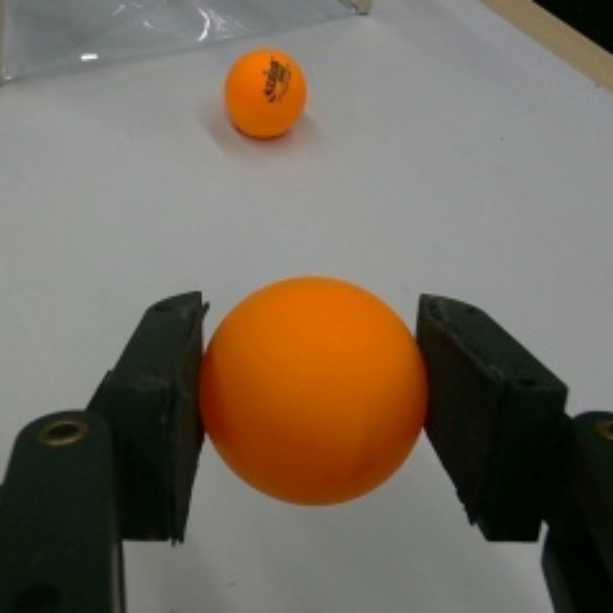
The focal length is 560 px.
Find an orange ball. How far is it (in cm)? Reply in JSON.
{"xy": [312, 389], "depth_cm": 7.9}
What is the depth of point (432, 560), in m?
0.172
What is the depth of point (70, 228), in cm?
22.7
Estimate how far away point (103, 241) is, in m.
0.226
